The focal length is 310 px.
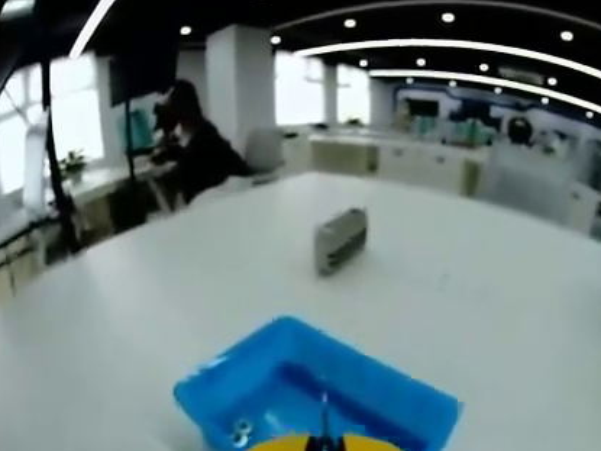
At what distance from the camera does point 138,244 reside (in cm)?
60.7

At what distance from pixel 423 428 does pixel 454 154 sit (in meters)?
2.372

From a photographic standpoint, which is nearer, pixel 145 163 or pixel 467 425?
pixel 467 425

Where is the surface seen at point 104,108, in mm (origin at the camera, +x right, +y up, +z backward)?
(-2563, 1669, -3270)

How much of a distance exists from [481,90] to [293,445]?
17.744 feet

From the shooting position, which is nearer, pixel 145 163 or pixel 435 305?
pixel 435 305

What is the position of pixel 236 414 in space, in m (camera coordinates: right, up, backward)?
(-0.056, -0.153, -0.216)

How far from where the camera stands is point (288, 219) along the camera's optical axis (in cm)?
67.8

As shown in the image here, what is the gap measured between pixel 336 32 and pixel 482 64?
7.474 feet

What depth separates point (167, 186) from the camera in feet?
7.239

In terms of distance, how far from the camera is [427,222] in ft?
2.103

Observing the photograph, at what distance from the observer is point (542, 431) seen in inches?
6.31

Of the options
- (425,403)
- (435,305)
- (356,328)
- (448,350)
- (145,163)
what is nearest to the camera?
(425,403)

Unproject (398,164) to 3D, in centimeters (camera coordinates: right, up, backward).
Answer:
(80.9, 53.2, -246.5)

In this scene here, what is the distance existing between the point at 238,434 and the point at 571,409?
320 millimetres

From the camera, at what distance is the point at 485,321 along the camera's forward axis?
31.6cm

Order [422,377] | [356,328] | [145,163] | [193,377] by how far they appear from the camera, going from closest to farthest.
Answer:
1. [193,377]
2. [422,377]
3. [356,328]
4. [145,163]

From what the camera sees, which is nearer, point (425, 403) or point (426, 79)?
point (425, 403)

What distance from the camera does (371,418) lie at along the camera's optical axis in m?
0.204

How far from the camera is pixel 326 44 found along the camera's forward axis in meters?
4.102

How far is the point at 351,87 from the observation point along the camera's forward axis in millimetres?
5354

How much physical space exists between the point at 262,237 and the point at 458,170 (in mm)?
2073

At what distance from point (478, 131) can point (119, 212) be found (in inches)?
178.73
